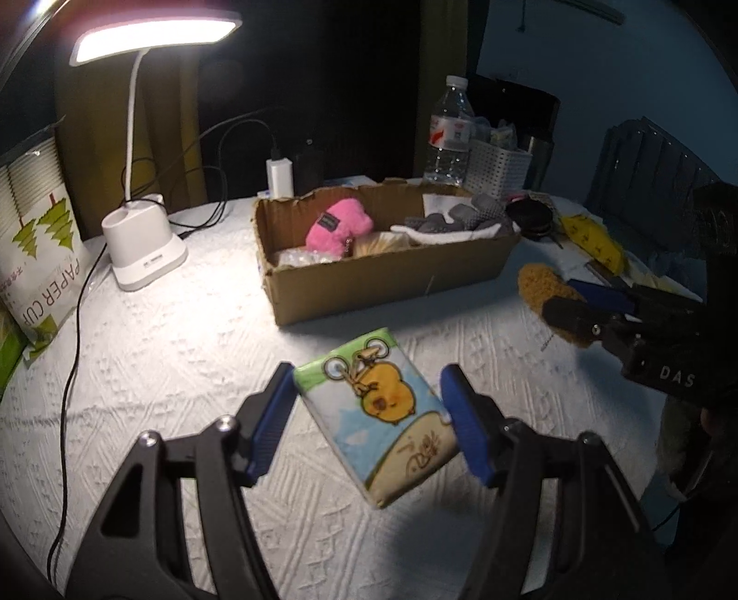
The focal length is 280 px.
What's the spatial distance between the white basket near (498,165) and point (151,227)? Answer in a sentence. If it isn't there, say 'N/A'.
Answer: They're about 56.0 cm apart.
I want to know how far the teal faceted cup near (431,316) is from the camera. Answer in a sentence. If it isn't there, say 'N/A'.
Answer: N/A
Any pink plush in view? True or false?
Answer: True
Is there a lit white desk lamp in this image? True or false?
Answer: True
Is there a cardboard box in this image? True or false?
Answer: True
